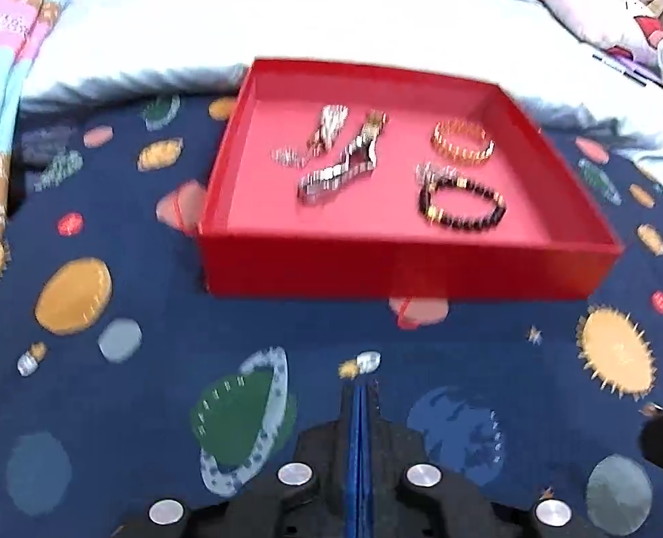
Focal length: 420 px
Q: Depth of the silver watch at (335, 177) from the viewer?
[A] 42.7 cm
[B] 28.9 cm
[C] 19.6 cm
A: [B] 28.9 cm
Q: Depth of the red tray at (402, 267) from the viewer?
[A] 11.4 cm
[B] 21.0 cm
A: [B] 21.0 cm
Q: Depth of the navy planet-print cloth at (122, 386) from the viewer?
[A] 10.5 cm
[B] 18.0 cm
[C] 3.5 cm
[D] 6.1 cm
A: [B] 18.0 cm
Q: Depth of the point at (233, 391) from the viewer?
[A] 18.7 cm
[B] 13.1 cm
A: [A] 18.7 cm
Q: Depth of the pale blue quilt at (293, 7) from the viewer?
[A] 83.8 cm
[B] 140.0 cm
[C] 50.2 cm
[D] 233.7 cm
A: [C] 50.2 cm
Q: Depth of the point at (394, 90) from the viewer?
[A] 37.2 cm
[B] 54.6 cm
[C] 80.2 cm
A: [A] 37.2 cm
